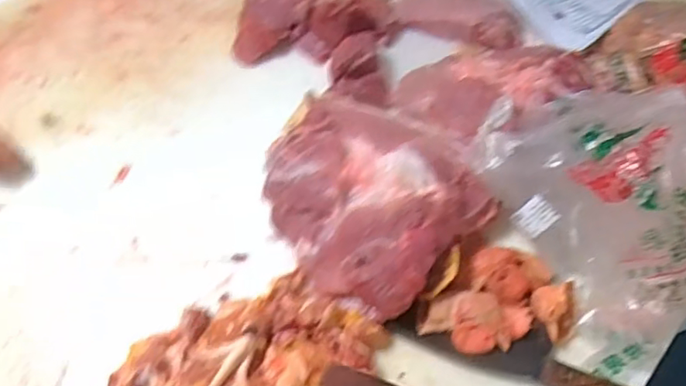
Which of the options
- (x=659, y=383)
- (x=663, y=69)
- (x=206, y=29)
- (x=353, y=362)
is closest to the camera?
(x=353, y=362)

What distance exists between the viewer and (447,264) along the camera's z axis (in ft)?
2.34

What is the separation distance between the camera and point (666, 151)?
777 mm

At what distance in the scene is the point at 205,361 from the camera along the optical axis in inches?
25.83

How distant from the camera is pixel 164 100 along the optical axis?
0.95 m

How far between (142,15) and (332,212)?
0.57 metres

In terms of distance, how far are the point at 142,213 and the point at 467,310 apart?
0.46 meters

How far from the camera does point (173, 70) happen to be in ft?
3.25

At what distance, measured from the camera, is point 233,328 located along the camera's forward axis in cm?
70.4

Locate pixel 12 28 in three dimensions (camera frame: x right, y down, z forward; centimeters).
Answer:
(-53.8, -26.9, 100.4)

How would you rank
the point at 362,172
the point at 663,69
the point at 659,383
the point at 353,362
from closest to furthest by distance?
the point at 353,362 < the point at 362,172 < the point at 663,69 < the point at 659,383

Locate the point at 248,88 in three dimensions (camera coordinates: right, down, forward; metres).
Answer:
(-0.154, -0.171, 0.986)

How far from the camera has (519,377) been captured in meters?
0.71

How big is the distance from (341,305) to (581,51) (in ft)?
2.07

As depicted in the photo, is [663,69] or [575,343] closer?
[575,343]

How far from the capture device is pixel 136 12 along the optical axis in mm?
1063

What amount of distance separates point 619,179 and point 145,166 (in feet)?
2.13

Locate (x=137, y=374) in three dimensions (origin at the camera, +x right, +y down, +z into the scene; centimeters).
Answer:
(-21.8, 19.4, 64.1)

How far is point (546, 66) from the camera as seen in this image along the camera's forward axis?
879 mm

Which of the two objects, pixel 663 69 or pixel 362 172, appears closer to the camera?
pixel 362 172

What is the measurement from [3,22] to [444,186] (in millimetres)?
777

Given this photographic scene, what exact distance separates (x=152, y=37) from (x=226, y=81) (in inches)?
6.38

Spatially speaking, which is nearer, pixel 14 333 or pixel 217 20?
pixel 14 333
